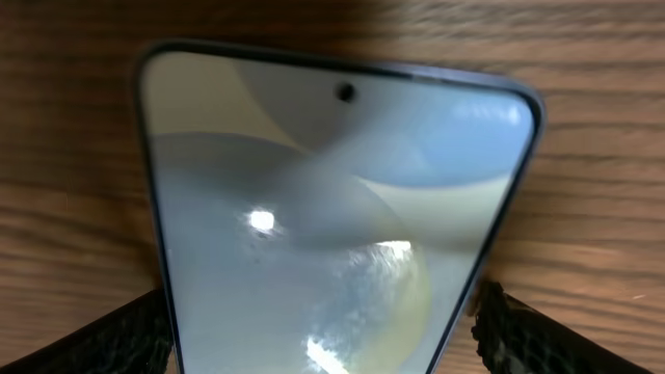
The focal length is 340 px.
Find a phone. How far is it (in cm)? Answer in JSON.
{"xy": [336, 166], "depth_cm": 7.4}
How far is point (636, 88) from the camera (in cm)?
6.9
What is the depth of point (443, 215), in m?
0.08
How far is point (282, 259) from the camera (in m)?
0.08
